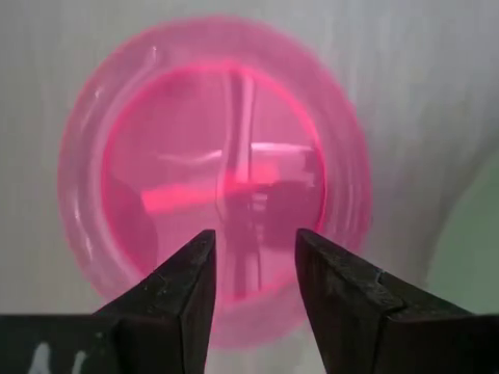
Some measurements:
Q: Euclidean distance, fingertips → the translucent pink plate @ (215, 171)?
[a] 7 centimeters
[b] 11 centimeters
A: a
